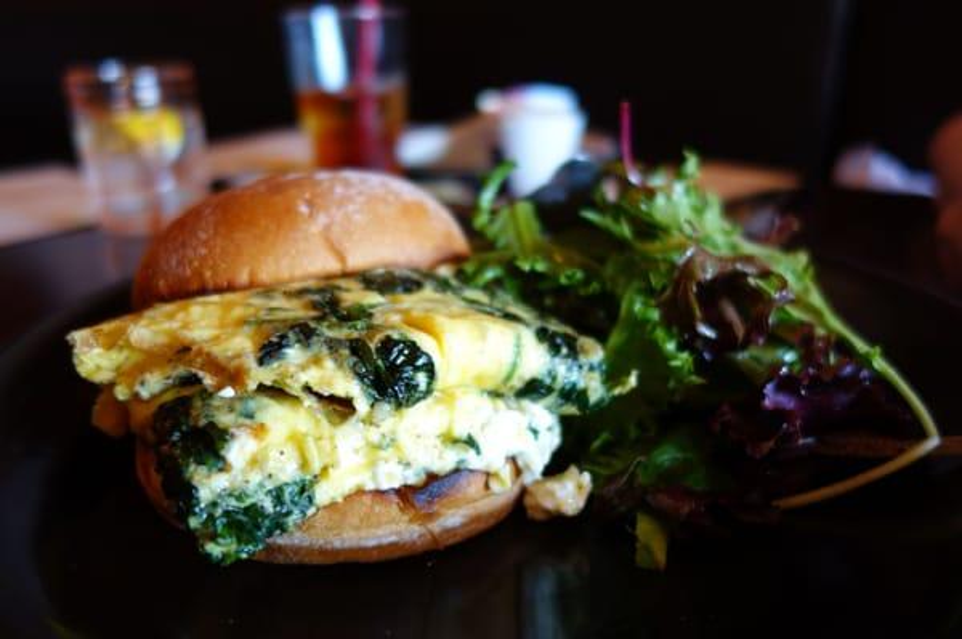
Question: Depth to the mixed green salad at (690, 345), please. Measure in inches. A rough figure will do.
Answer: 17

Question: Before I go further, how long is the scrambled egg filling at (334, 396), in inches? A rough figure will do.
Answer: 5

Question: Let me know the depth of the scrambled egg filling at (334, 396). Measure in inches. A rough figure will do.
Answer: 15

